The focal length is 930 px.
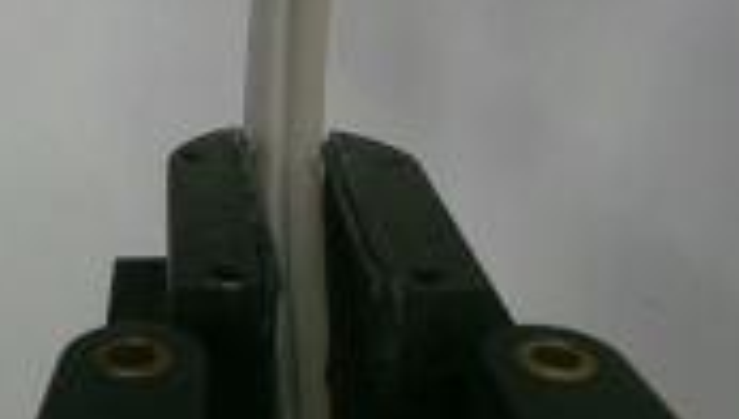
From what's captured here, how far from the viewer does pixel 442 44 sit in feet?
0.56

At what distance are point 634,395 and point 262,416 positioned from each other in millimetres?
30

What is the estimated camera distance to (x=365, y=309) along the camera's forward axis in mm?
83

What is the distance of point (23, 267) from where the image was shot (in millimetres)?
154

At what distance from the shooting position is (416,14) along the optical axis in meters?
0.17

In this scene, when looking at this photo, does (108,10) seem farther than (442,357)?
Yes

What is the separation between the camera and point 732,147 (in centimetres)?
16.6

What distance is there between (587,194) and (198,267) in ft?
0.32

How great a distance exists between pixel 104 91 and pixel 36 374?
0.171ft

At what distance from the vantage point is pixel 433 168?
0.534 feet

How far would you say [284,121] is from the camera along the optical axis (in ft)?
0.39

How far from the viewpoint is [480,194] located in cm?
16.1

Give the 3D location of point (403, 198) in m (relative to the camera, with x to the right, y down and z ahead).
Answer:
(0.003, -0.001, 0.093)

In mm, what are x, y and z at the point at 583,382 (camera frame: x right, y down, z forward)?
(15, 12, 72)

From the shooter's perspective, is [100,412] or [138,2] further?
[138,2]

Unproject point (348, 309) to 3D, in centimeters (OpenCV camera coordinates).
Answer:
(-0.2, 0.9, 8.8)

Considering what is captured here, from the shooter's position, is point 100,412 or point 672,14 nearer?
point 100,412

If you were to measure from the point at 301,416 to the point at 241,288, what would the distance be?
0.02 metres

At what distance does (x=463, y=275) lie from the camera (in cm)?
8.1
